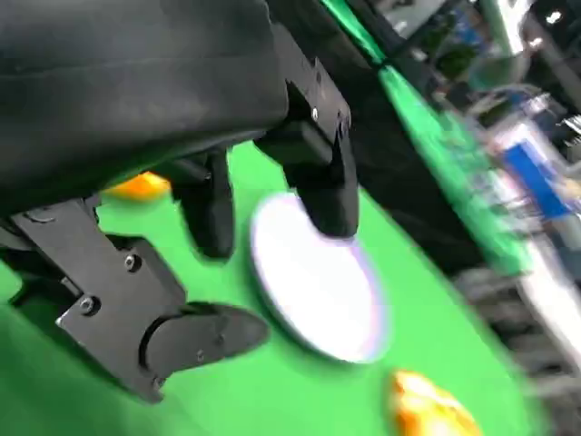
nearer the camera? the round pale lilac plate near column 318, row 282 or the spot at column 159, row 409
The spot at column 159, row 409

How far away from the viewer does the spot at column 345, row 277 sit?
Approximately 42.6 centimeters

In terms of distance to the camera, which is greater: the spot at column 180, row 411 or the spot at column 50, row 366?
The spot at column 180, row 411

If I'm looking through this camera, how far away is the spot at column 276, row 275?
Approximately 34.4 centimeters

